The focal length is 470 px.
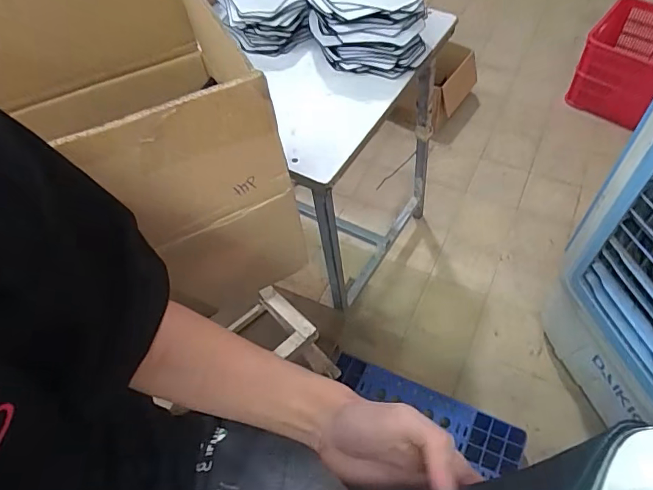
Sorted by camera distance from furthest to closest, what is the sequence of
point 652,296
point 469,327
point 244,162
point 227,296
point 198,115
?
point 469,327, point 652,296, point 227,296, point 244,162, point 198,115

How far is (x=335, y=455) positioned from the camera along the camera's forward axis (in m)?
0.314

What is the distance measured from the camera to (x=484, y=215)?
164.7 centimetres

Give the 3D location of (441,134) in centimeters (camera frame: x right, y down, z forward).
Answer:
(48.0, -45.8, 188.6)

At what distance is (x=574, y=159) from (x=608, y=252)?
0.928 meters

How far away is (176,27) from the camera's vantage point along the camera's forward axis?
2.088ft

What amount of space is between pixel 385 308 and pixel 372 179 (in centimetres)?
51.1

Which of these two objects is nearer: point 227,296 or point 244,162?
point 244,162

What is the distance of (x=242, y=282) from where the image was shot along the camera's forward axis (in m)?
0.610

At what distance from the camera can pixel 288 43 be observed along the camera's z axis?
1.013m

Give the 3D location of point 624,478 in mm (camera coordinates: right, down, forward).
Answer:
(168, 132, 249)

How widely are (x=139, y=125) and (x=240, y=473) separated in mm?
310

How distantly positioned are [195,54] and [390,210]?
1.073 m

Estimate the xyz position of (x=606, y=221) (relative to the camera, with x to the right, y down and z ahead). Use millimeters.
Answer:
(564, -47, 886)

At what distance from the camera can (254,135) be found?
0.456 m

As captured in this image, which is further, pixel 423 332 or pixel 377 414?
pixel 423 332

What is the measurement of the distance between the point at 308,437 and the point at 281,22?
88.3 centimetres

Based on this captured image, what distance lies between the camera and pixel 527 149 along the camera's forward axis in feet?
5.885

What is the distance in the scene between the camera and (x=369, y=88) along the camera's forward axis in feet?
3.264

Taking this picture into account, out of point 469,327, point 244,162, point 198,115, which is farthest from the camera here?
point 469,327

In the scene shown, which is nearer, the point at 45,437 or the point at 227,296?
the point at 45,437

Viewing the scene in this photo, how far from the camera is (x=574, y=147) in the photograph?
175.4 centimetres

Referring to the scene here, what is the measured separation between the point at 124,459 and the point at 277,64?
0.884 meters
